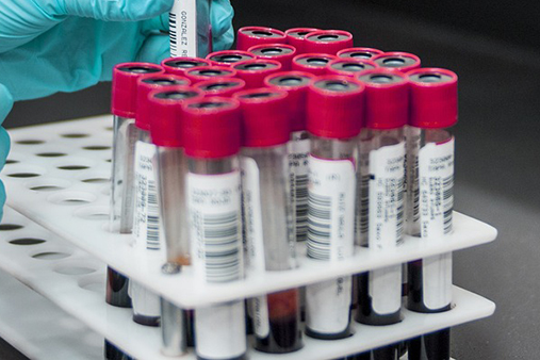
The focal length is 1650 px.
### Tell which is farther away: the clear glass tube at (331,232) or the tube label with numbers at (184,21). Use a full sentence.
Of the clear glass tube at (331,232) and the tube label with numbers at (184,21), the more distant from the viewpoint is the tube label with numbers.

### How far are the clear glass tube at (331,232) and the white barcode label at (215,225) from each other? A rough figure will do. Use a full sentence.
The estimated distance from the white barcode label at (215,225) to the clear glass tube at (331,232) is 4cm.

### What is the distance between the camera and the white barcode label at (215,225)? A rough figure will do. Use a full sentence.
The white barcode label at (215,225) has a depth from the camera of 50cm.

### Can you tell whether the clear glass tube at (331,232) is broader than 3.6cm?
No

